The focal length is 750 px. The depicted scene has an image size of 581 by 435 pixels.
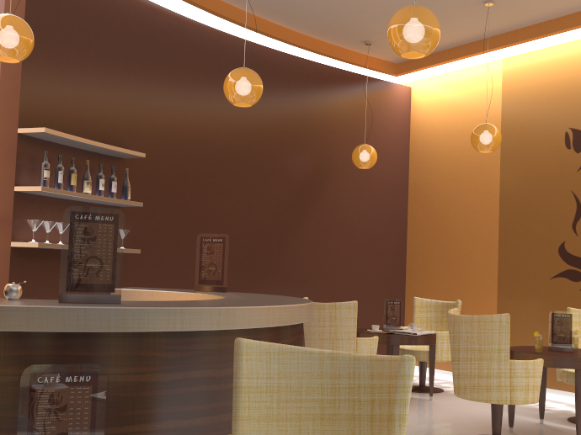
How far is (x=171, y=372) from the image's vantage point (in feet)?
10.4

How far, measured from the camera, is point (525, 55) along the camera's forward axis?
8561 mm

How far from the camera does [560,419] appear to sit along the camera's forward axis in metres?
6.74

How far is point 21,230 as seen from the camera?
19.0 feet

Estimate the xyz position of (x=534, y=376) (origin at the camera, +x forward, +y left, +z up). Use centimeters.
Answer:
(546, -180, -118)

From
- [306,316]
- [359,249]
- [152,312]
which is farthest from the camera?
[359,249]

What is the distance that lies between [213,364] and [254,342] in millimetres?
628

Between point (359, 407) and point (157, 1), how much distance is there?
5.81 metres

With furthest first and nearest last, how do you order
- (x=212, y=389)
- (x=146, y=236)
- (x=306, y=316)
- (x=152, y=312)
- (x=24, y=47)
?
1. (x=146, y=236)
2. (x=24, y=47)
3. (x=306, y=316)
4. (x=212, y=389)
5. (x=152, y=312)

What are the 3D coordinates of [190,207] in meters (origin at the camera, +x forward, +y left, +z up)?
(7.64, 1.01, 0.10)

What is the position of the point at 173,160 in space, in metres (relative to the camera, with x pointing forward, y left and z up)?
(7.46, 1.16, 0.57)

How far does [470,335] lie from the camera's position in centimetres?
552

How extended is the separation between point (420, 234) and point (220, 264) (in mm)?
4919

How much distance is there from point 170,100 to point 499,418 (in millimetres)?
4266

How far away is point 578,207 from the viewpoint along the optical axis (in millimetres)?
7847

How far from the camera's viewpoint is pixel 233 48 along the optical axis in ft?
26.7

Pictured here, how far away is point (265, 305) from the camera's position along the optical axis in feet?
11.6

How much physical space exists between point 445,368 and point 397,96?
3592 millimetres

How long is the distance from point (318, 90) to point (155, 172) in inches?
105

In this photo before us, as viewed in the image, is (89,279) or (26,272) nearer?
(89,279)

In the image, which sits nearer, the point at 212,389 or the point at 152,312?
the point at 152,312

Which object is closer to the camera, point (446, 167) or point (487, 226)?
point (487, 226)

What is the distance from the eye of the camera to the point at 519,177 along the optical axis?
8.49m
